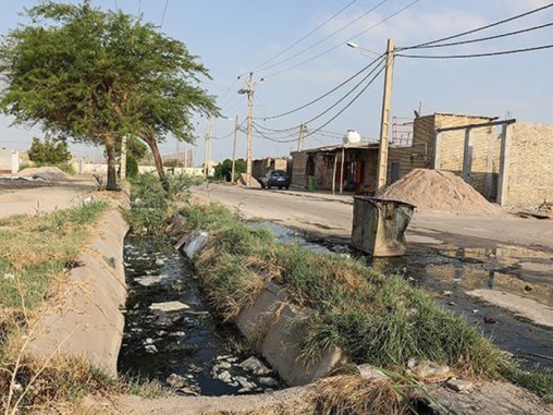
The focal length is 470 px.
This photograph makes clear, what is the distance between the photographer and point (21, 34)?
17.9 meters

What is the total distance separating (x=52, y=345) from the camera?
145 inches

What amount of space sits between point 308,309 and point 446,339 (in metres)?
1.41

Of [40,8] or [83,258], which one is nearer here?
[83,258]

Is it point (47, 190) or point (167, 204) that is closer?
point (167, 204)

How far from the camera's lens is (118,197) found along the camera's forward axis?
18.5 metres

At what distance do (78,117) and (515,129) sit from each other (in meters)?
21.9

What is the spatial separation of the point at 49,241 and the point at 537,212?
23.4 m

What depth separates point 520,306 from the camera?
6470 millimetres

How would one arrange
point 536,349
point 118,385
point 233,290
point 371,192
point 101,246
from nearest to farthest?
1. point 118,385
2. point 536,349
3. point 233,290
4. point 101,246
5. point 371,192

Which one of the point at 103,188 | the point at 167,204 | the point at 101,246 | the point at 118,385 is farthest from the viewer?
the point at 103,188

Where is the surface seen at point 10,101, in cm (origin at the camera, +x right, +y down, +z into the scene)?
(-958, -379, 1707)

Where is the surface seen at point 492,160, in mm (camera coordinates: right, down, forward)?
(13375, -2886, 29439)

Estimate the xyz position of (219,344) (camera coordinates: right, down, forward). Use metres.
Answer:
(-0.66, 1.59, 5.45)

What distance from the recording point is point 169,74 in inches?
791

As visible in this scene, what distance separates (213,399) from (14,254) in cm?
392

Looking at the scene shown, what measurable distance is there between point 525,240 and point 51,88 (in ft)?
55.1

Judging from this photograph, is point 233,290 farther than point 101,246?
No

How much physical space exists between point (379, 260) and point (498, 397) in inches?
257

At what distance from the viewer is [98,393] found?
3.12 m

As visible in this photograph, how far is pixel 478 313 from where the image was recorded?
20.2 feet

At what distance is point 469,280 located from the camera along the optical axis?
8125 millimetres

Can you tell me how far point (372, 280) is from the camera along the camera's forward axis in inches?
221
